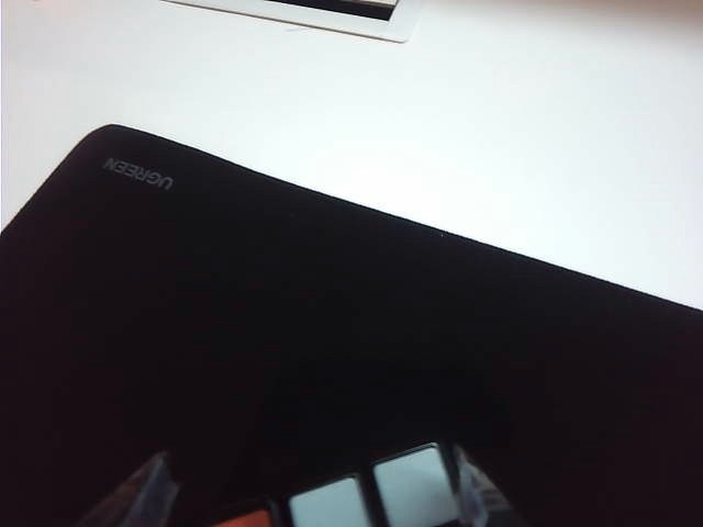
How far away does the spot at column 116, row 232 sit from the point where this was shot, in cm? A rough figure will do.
22 cm
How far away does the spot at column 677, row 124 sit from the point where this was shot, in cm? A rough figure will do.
23 cm
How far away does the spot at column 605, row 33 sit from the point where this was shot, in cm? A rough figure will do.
26 cm
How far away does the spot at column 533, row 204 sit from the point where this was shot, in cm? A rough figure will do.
22 cm
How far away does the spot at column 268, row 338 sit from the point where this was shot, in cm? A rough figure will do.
19 cm
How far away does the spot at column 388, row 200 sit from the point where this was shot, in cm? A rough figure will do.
22 cm
